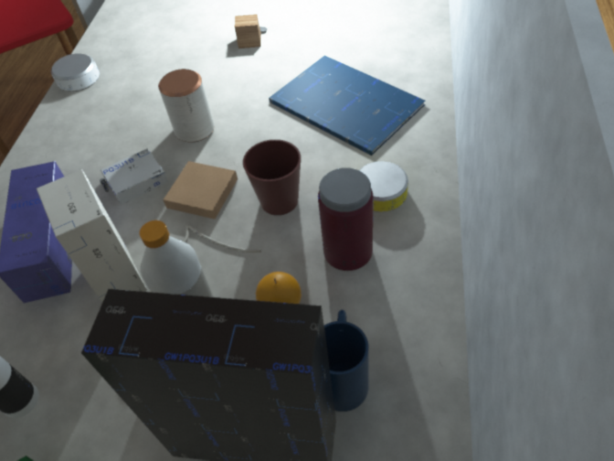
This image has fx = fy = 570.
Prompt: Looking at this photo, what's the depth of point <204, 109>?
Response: 99.6 cm

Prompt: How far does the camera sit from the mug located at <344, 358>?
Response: 72.9 cm

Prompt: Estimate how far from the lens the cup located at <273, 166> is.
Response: 91.7 cm

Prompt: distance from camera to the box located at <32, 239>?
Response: 82.0 cm

